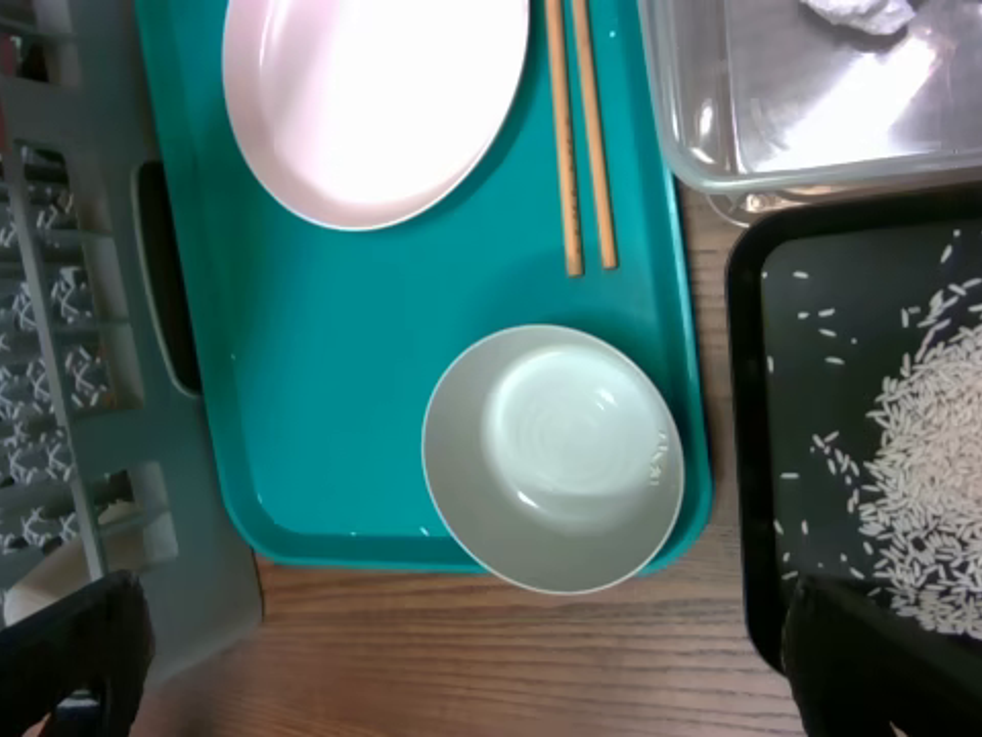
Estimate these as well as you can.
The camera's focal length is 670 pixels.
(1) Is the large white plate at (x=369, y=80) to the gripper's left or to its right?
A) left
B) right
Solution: A
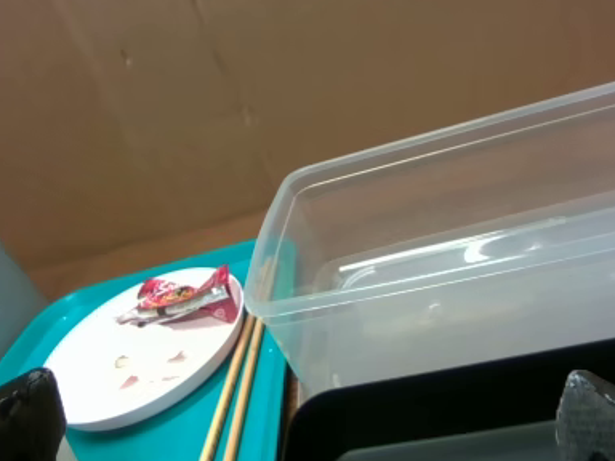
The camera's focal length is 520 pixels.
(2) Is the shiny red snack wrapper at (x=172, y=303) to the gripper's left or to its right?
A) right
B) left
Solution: B
